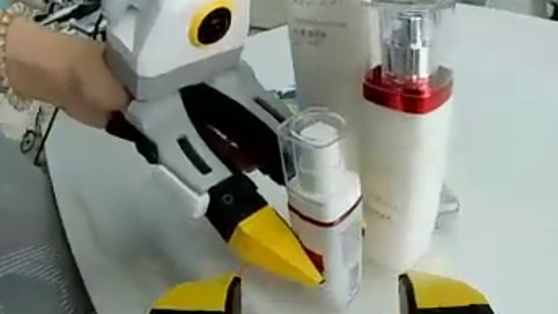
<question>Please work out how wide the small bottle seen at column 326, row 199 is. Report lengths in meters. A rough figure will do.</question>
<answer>That'd be about 0.03 m.</answer>
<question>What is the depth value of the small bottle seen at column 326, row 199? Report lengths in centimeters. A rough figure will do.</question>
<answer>Approximately 14 cm.</answer>
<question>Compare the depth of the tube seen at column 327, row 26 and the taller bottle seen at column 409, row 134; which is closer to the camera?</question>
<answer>The taller bottle is closer.</answer>
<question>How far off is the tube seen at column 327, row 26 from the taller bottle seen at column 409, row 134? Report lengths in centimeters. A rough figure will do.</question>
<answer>Straight line: 7 cm.</answer>
